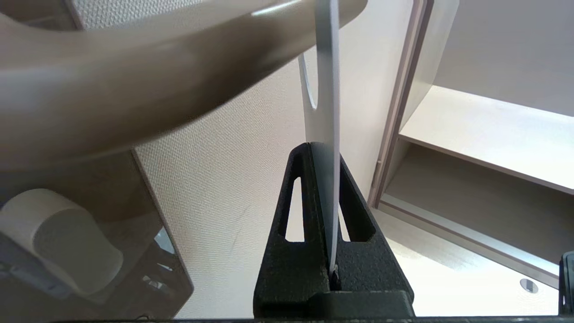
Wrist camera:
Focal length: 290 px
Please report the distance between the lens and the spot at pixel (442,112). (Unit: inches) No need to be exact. 43
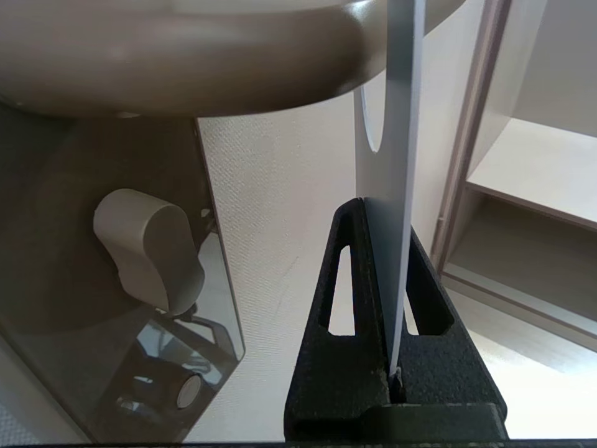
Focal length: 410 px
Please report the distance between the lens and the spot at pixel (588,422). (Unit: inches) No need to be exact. 36
